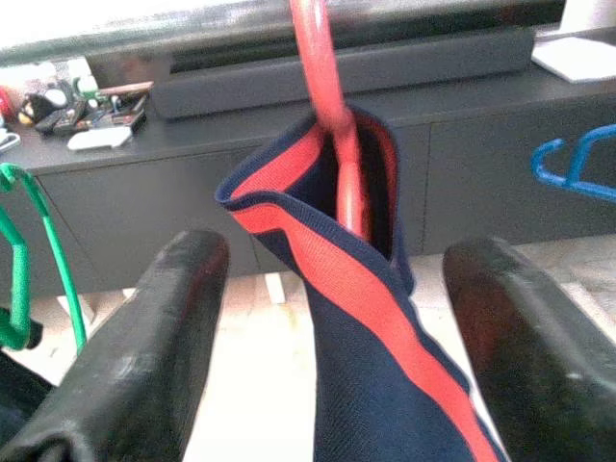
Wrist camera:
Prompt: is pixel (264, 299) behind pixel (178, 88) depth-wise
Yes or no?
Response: yes

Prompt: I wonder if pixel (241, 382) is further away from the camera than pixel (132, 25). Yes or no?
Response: yes

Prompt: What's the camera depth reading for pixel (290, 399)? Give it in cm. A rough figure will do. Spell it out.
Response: eighty-eight centimetres

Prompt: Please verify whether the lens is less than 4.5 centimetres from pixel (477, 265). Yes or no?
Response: no

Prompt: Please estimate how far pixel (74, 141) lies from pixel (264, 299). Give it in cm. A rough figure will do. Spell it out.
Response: sixty-three centimetres

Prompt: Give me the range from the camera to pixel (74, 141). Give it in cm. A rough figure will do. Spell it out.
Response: seventy-six centimetres

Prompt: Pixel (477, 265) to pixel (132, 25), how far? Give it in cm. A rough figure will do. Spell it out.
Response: eleven centimetres

